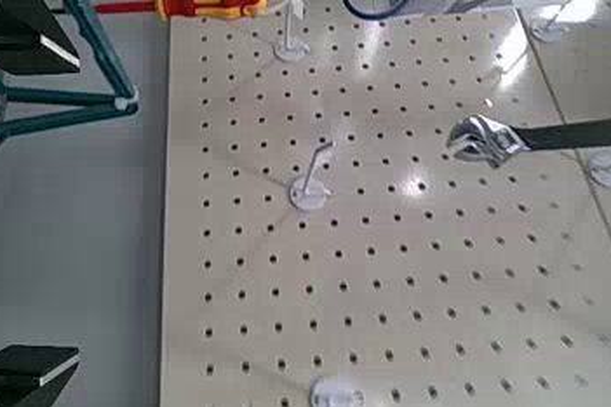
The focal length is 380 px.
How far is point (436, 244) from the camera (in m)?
0.334
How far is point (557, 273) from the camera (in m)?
0.321
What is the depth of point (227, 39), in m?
0.425
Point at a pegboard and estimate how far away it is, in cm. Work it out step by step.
Location: (439, 289)
Edge pixels: (167, 209), (596, 209)
Size in pixels = 596 - 167 = 429 px
Physical size ≈ 39.3 cm
Distance from the camera = focal length · physical size / size in pixels = 380 · 39.3 / 429 = 34.8 cm
